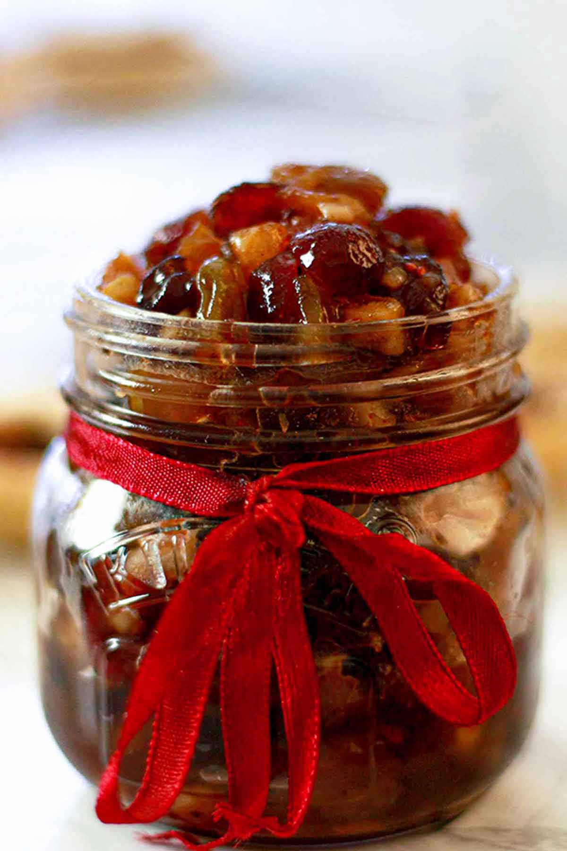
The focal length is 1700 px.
Query: Quick check: how far is the glass jar at 259,437 from the dark red fruit chunk at 339,259 in inches? Roughly is fine.
Result: 1 inch
Query: depth of the glass jar at 259,437
Use inches. Roughly is fine.
Result: 10 inches
Query: In this picture, how far from the camera is the dark red fruit chunk at 339,259 in inches? Roughly is fine.
Result: 10 inches
Query: Depth to the raisin at 335,182, please. Use inches. Roughly is fine.
Result: 11 inches
Query: Give me the depth of the spot at 476,399. Use inches. Roughly is fine.
Result: 10 inches
Query: What distance separates the spot at 351,552 from the camera in inches? Roughly is fine.
Result: 10 inches
